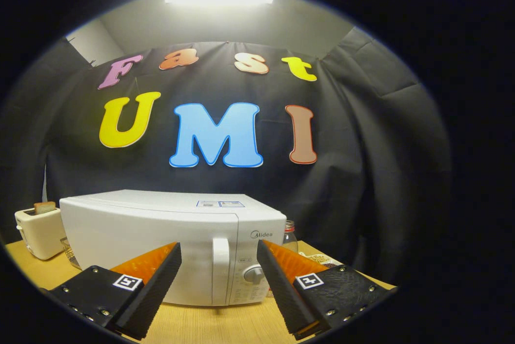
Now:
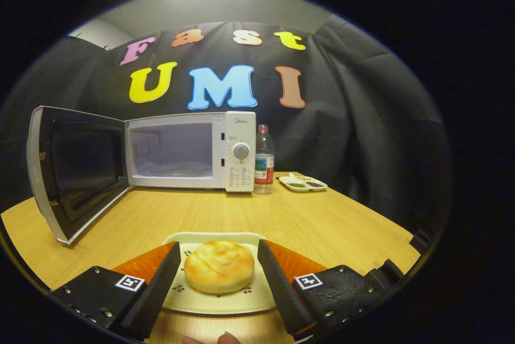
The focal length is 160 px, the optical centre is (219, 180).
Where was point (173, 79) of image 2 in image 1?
[154, 118]
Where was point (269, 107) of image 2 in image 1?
[276, 166]
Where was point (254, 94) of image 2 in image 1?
[259, 147]
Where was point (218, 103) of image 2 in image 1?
[211, 160]
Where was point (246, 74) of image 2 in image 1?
[250, 116]
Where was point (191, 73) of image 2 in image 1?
[177, 110]
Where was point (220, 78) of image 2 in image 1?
[215, 122]
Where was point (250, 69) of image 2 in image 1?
[255, 109]
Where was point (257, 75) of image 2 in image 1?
[262, 119]
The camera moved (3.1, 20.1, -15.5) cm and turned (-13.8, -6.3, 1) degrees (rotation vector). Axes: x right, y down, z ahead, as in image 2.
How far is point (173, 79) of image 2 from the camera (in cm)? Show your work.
Same point in image 1: (154, 118)
Lens distortion: too large to triangulate
Estimated depth ≈ 66.2 cm
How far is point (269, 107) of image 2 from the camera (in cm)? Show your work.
Same point in image 1: (276, 166)
Lens distortion: too large to triangulate
Estimated depth ≈ 66.4 cm
